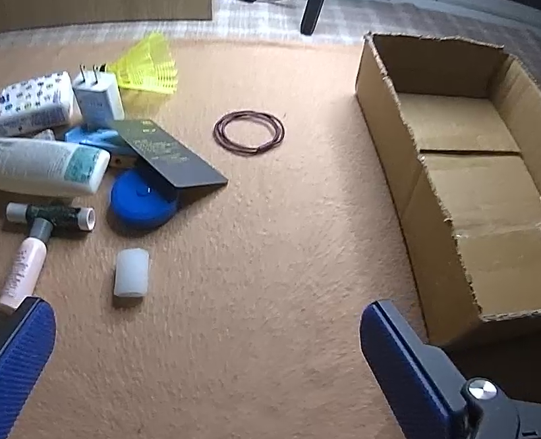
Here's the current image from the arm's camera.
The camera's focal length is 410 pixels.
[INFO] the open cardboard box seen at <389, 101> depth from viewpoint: 28.9 cm
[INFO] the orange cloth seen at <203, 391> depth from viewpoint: 22.1 cm
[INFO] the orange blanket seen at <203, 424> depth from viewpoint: 21.0 cm
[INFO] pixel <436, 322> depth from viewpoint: 23.7 cm
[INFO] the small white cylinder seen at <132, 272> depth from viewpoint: 24.7 cm
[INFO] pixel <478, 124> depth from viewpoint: 36.0 cm
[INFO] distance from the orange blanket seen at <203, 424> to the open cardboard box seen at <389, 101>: 25.2 cm
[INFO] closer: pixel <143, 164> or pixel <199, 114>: pixel <143, 164>
